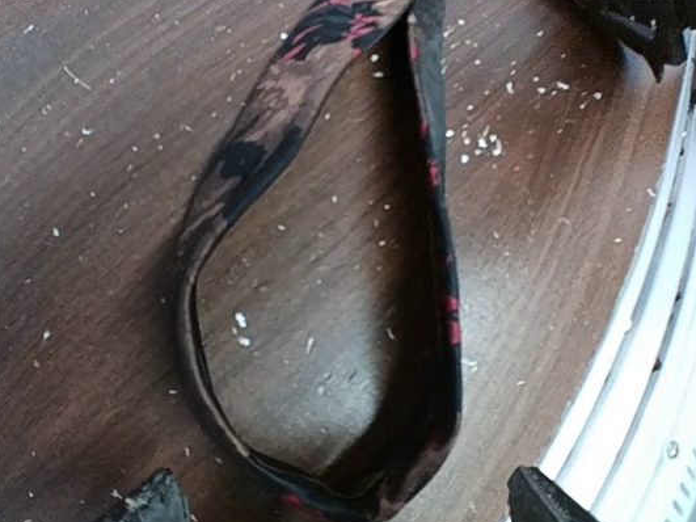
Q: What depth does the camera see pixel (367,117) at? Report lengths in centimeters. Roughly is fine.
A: roughly 17 cm
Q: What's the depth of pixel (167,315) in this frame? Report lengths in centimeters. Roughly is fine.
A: roughly 13 cm
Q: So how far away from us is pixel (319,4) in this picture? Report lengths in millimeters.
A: roughly 185 mm
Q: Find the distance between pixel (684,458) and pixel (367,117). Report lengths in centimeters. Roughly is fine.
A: roughly 24 cm
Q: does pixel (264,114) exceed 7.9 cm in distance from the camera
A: yes
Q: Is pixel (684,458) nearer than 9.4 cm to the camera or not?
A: no
